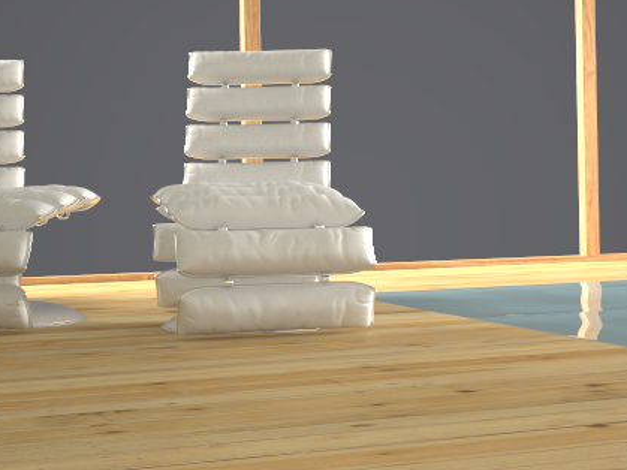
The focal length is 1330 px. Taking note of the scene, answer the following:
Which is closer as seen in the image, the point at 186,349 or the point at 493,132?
the point at 186,349

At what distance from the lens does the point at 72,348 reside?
11.7 ft

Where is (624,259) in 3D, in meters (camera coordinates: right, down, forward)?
(1.67, 0.13, 7.09)

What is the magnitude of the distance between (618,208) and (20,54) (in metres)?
3.24

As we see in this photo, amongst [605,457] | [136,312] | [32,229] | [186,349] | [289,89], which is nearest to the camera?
[605,457]

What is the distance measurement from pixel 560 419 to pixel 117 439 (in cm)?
77

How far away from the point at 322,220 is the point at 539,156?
329cm

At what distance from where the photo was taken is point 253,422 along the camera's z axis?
2.37 m

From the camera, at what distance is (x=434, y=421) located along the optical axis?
2349 millimetres

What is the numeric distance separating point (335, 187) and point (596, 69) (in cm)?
163

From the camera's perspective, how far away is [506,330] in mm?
3789

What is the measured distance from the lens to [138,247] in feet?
20.2

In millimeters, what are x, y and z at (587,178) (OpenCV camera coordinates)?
(1452, -298, 6989)

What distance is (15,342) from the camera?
3726 millimetres

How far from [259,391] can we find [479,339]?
1.01 meters

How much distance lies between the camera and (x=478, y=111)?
22.2 feet

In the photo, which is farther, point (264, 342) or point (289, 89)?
point (289, 89)

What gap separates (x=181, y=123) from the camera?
20.4 ft

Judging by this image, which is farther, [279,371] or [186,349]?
[186,349]

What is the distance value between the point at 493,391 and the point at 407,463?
0.71 metres

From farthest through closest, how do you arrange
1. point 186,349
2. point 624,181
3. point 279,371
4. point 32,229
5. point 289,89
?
point 624,181 → point 32,229 → point 289,89 → point 186,349 → point 279,371

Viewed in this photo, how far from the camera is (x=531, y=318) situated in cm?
410

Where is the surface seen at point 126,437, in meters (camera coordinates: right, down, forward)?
(-0.31, 0.34, 2.26)
